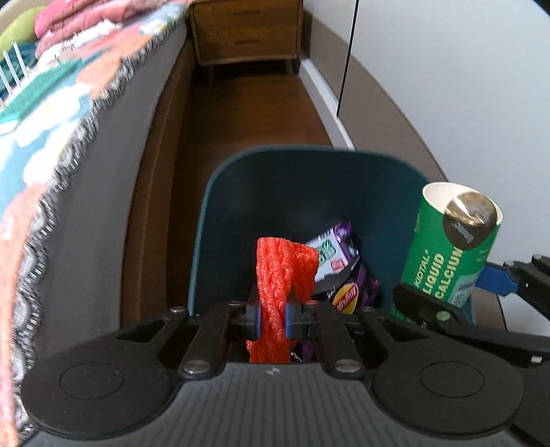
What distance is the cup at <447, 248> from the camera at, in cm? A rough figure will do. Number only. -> 10
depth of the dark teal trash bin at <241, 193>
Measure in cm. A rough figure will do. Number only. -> 25
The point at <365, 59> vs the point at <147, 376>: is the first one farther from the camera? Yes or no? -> yes
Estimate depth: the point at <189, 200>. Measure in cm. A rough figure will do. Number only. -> 73
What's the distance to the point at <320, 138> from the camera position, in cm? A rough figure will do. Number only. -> 89
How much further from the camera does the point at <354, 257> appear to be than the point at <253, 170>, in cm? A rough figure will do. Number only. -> 8
